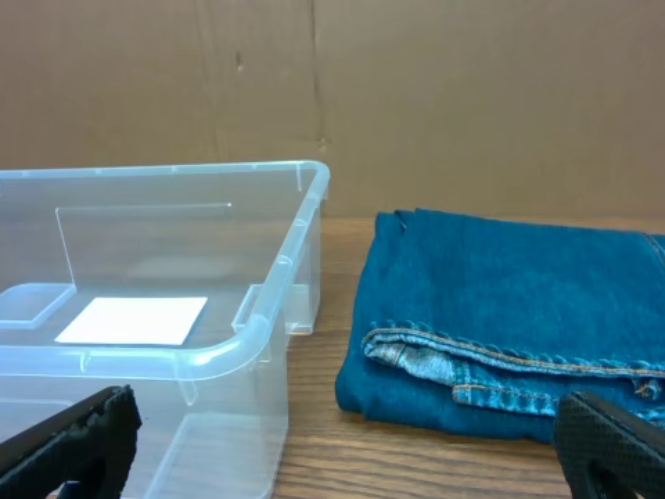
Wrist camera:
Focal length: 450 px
| depth of the container located at (147, 240) | 46.8 cm |
| depth of the cloth located at (513, 313) | 33.9 cm |
| sideways offset of the cloth located at (513, 313) from fingertips | 12.6 cm right |
